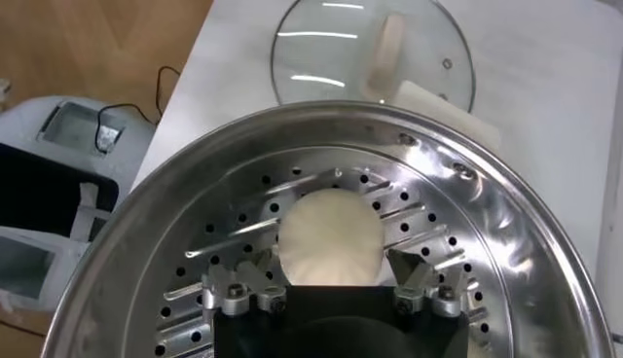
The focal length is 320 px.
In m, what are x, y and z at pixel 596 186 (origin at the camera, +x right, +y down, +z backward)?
(0.394, 0.008, -0.443)

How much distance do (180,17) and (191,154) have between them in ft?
4.27

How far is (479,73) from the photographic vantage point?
17.89 inches

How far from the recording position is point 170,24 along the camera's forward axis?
1.22 metres

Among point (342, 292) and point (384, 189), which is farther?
point (384, 189)

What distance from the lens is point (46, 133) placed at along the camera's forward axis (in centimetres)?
86.8

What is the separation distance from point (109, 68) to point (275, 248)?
4.133 ft

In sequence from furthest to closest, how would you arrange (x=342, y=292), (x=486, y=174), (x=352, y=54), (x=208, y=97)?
(x=352, y=54) → (x=208, y=97) → (x=486, y=174) → (x=342, y=292)

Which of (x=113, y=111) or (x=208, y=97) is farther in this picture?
(x=113, y=111)

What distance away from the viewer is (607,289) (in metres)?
0.41

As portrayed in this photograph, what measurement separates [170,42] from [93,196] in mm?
695

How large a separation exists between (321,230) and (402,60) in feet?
1.09

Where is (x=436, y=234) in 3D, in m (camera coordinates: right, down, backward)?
(0.094, 0.042, -0.247)

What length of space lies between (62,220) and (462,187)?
92.4cm

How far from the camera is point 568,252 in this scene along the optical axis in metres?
0.18

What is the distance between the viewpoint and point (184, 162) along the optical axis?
177 mm

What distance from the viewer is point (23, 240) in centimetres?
79.4

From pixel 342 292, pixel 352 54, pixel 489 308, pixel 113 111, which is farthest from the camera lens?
pixel 113 111

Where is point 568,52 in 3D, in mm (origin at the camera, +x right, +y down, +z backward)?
(383, -194, -478)

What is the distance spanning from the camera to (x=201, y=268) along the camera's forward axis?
0.23 meters

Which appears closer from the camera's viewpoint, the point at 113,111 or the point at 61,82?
the point at 113,111

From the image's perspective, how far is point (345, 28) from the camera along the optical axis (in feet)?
1.45

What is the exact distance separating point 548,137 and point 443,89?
167 millimetres
